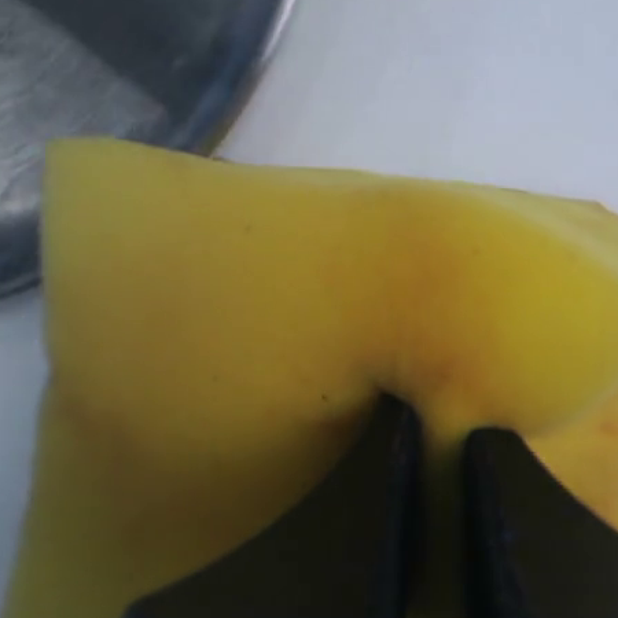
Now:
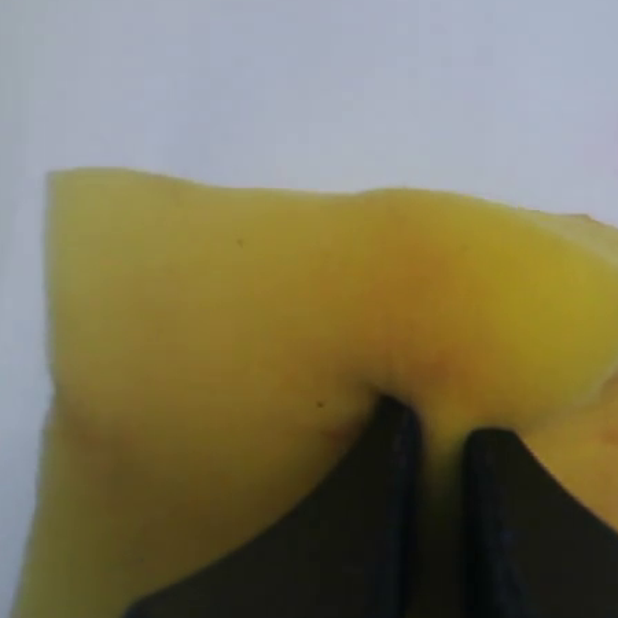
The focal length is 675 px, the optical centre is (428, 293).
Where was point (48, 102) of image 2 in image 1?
out of view
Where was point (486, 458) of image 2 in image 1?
on the gripper
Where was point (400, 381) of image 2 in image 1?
moved
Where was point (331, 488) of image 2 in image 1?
on the gripper
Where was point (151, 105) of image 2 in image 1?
out of view
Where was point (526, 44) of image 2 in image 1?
out of view
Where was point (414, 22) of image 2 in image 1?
out of view
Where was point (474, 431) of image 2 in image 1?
on the gripper
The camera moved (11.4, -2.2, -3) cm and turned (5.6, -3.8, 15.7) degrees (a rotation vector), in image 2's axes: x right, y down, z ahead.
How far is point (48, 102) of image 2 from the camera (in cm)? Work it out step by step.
Same point in image 1: out of view, so can't triangulate
Estimated depth ≈ 19.3 cm
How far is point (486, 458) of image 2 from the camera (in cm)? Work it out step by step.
Same point in image 1: it moves with the camera, so can't triangulate
Estimated depth ≈ 9.2 cm
